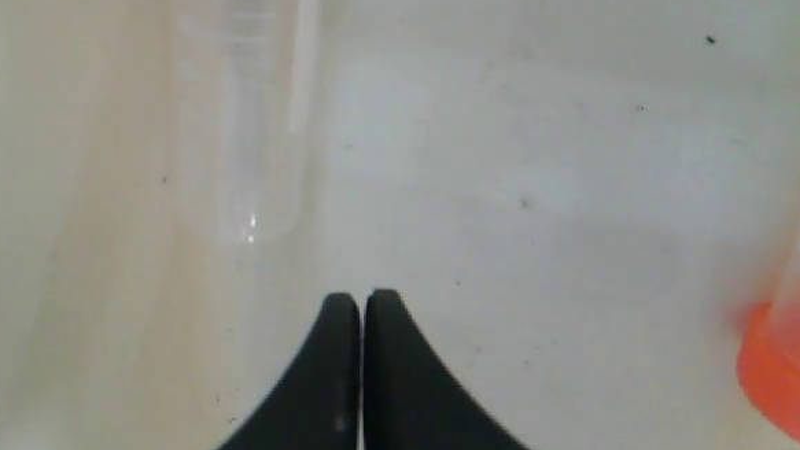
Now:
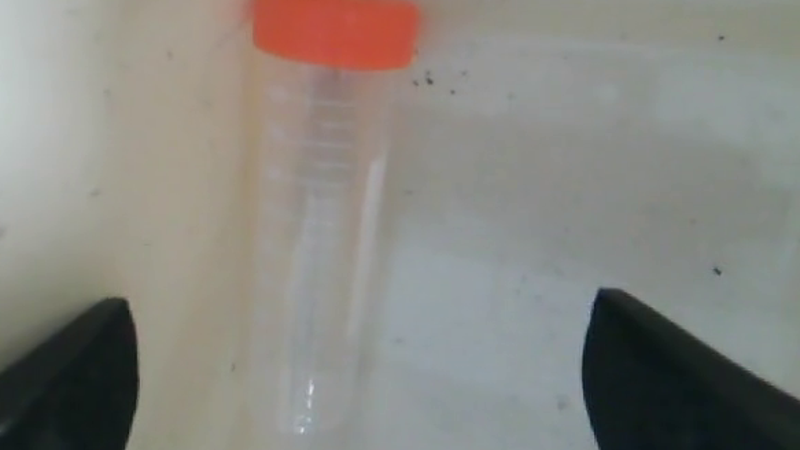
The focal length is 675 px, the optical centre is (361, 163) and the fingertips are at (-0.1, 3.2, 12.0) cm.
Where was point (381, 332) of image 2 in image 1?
[329, 136]
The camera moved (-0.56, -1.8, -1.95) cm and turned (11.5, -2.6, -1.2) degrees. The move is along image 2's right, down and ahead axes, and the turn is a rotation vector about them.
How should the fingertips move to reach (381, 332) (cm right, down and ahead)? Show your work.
Match in image 1: (329, 136)
Lens distortion: small
Without the rotation = (329, 136) rotated by (-11.5, 2.6, 1.2) degrees = (359, 272)
Disparity in y = 272 - 332 = -60 px
Pixels from centre = 272 - 163 = 109 px
Depth = (focal length × move down - pixels from centre × move ahead) / disparity = (675 × (-1.8) - 109 × (-1.95)) / (-60) = (-1215 - (-212.55)) / (-60) = -1002.45 / (-60) = 16.7 cm
Right of the camera = (x - centre x) × depth / focal length = (381 - 361) × 16.7 / 675 = 0.5 cm
Down from the camera = (y - centre y) × depth / focal length = (332 - 163) × 16.7 / 675 = 4.2 cm
From the fingertips = (right, down, depth) - fingertips = (0.5, 4.2, 16.7) - (-0.1, 3.2, 12.0) = (0.6, 1.0, 4.7) cm
If I closed now, would that point be between the fingertips? no
